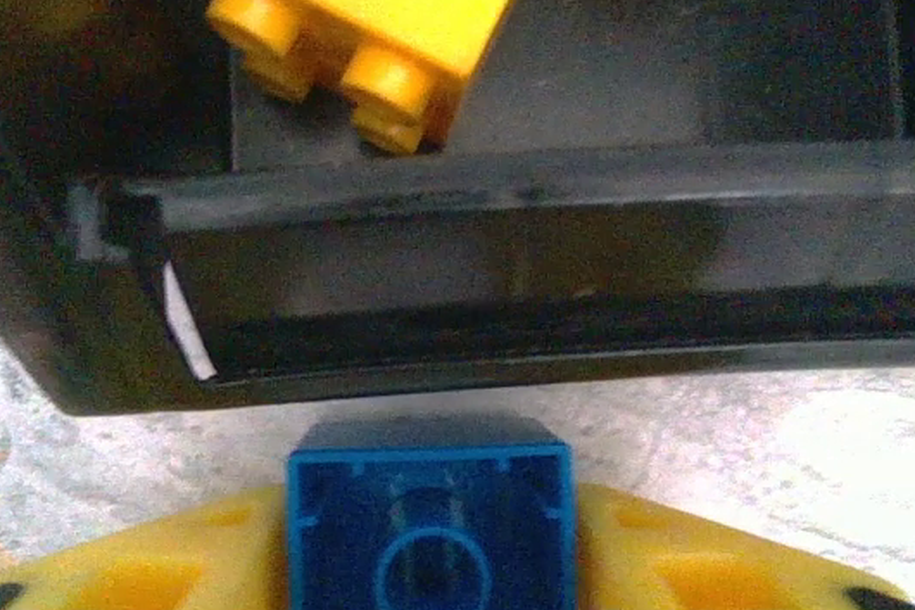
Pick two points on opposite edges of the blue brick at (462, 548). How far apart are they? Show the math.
Real size ≈ 3.2 cm
Edges: (289, 548), (574, 548)
Size in pixels = 574 - 289 = 285 px
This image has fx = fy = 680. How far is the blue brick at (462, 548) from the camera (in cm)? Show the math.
Distance from the camera = focal length × real size / size in pixels = 680 × 3.2 / 285 = 7.6 cm
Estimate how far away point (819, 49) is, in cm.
9.9
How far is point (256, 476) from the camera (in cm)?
9.6
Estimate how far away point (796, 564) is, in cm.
6.7
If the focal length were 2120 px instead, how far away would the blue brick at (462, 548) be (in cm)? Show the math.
Distance from the camera = focal length × real size / size in pixels = 2120 × 3.2 / 285 = 23.8 cm
